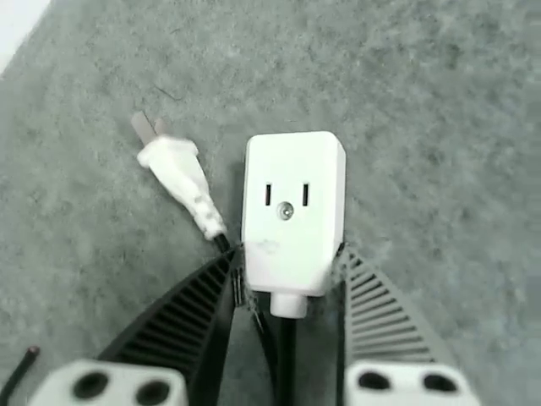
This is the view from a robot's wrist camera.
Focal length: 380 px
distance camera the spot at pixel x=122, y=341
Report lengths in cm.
~8.7 centimeters
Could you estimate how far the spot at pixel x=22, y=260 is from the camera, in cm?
~18.2 centimeters
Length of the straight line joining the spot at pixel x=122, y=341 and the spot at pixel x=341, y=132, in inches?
~3.7 inches
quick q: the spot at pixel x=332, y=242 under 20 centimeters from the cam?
Yes
